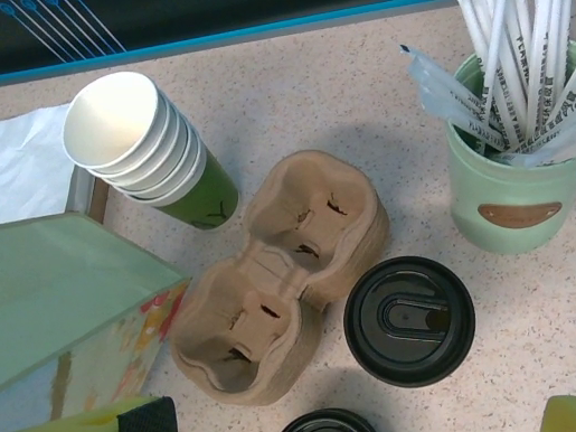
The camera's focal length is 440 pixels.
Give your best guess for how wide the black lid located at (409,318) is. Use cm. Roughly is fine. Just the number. 9
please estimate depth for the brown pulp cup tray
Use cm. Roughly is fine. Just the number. 38
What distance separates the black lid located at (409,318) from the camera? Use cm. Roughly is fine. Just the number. 29
